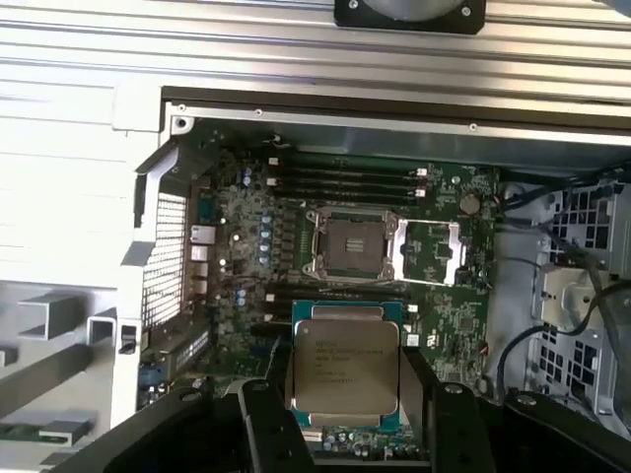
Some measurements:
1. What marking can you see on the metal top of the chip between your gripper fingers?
It has several lines of small printed or engraved text.
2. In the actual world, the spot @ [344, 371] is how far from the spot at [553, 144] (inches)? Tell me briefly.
Close to 8.4 inches.
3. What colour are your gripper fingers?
Black
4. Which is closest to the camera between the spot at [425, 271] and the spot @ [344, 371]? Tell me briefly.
The spot @ [344, 371], it seems.
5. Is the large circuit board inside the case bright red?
No, it's green.
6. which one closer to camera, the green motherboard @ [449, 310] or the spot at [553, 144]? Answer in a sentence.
That's the spot at [553, 144].
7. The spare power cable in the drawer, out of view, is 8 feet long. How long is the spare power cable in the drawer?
The spare power cable in the drawer is 8 feet long.
